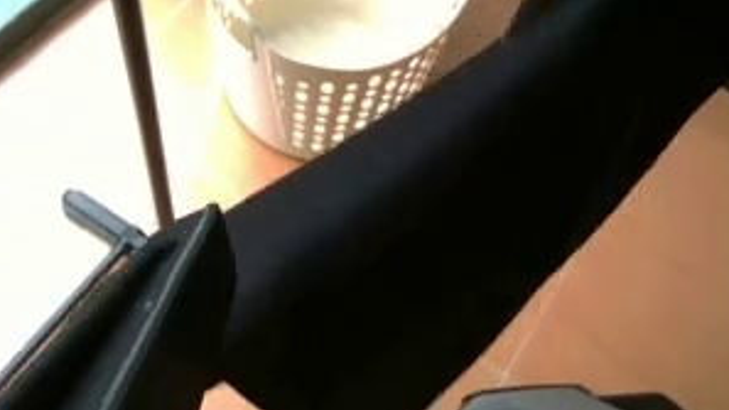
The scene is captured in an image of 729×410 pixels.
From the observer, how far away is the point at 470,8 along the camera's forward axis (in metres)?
1.538

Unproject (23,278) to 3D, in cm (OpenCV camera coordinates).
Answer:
(-49.4, 11.0, 122.9)

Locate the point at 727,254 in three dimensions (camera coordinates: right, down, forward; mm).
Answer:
(693, 91, 1437)

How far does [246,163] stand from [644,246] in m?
0.728

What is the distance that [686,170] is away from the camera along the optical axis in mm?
1518

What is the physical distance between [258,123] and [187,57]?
0.231 m

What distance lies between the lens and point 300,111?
3.901 feet

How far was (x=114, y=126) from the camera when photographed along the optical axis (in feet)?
4.489

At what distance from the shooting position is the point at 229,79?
129.2cm

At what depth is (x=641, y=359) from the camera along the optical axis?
1.318m

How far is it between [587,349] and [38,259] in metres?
0.881

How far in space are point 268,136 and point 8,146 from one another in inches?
15.73

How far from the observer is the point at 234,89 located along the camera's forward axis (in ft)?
4.212

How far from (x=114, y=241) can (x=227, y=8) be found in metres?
0.422

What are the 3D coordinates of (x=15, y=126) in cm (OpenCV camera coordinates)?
(-54.3, -12.1, 134.5)

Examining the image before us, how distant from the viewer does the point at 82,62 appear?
1.416 m

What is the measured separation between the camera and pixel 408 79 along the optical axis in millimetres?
1192
